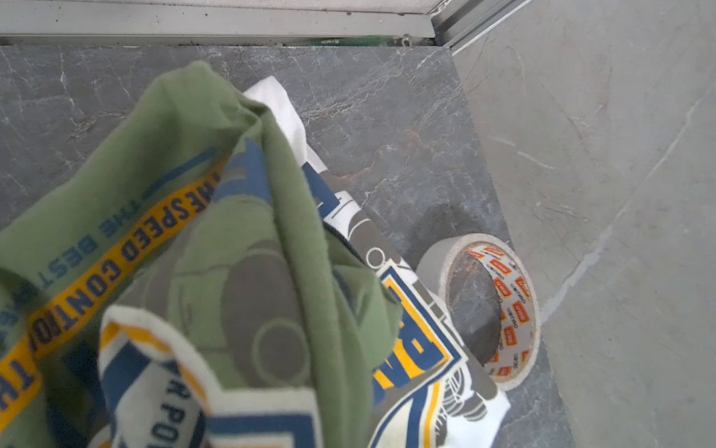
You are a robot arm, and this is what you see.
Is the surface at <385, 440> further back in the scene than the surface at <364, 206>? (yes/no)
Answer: no
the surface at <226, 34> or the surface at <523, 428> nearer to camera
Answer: the surface at <226, 34>
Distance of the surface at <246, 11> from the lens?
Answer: 23.4 cm
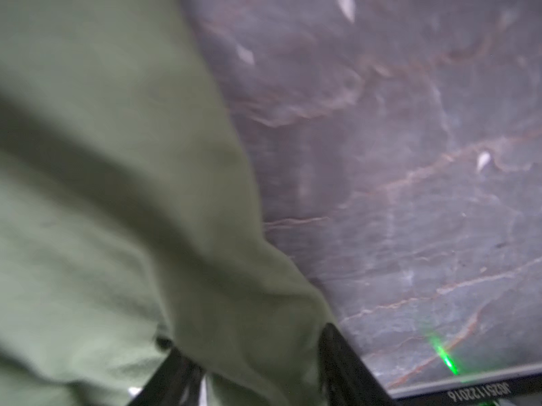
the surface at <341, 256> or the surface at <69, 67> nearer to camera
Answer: the surface at <69, 67>
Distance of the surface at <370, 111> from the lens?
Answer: 8.0 cm
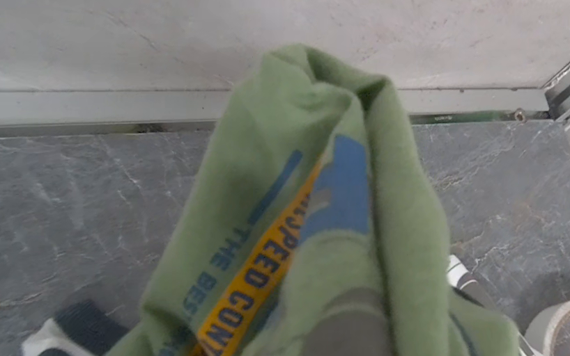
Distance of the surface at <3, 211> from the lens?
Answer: 26.5 cm
